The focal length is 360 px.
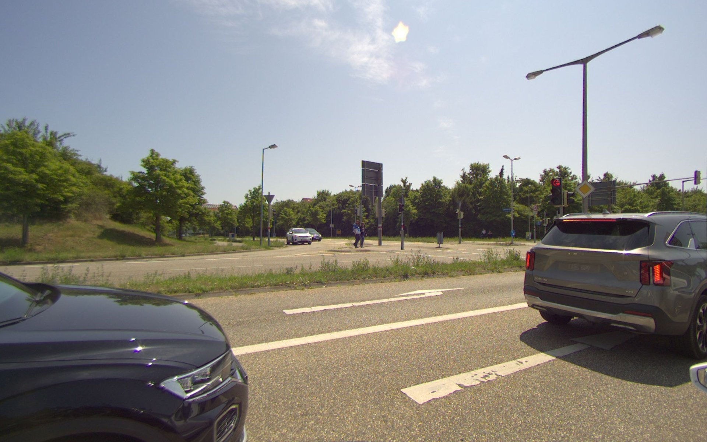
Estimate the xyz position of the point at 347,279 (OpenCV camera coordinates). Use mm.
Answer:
(-231, 1363, 9167)

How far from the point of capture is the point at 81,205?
91.5 feet

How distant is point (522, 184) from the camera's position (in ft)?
203

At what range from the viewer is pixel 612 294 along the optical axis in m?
4.18

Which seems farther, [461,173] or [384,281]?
[461,173]

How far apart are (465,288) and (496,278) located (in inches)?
93.9

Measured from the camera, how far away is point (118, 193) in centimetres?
3307

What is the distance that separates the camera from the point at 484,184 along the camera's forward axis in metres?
58.6

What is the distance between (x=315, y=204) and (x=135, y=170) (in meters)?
49.0

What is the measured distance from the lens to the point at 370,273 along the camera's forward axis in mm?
9833

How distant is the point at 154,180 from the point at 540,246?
29.2 m

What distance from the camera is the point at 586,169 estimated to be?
2634 inches

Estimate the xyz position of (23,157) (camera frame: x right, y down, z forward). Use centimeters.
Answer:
(-1843, -352, 2005)

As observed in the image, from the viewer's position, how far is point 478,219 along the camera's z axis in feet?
195

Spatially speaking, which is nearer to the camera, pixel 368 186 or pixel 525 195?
pixel 368 186

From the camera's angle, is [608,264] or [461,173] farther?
[461,173]

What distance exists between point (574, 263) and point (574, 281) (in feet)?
0.71

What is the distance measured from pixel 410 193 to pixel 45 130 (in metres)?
53.0

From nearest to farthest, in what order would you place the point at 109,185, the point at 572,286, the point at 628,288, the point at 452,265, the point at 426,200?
the point at 628,288
the point at 572,286
the point at 452,265
the point at 109,185
the point at 426,200

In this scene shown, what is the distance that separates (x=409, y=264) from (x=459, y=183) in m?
57.5

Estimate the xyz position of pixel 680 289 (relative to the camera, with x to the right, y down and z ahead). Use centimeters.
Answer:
(360, 70, 402)

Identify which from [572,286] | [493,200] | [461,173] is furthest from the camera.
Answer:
[461,173]

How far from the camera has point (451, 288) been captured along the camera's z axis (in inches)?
331
